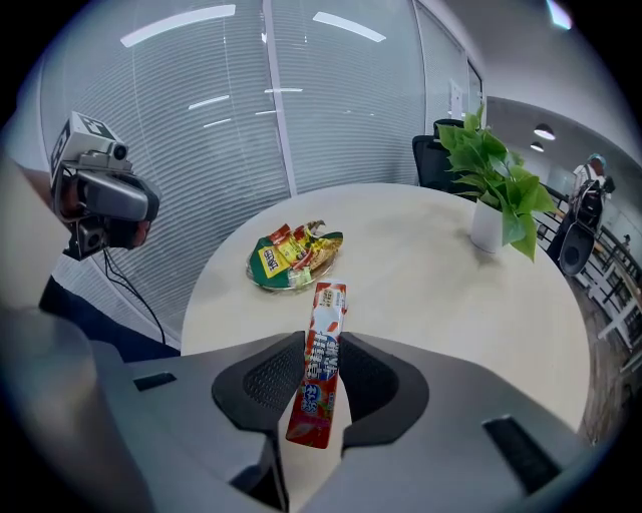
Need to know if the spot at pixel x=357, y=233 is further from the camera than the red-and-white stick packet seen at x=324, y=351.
yes
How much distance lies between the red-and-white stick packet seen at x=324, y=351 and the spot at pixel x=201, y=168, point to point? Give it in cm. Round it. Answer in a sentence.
The straight-line distance between the red-and-white stick packet seen at x=324, y=351 and the spot at pixel x=201, y=168 is 72 centimeters.
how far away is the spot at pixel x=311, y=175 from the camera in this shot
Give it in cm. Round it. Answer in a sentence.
The camera is separated from the spot at pixel x=311, y=175 by 69 centimeters.
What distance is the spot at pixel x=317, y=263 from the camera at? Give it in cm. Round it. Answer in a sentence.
The depth of the spot at pixel x=317, y=263 is 24 centimeters.
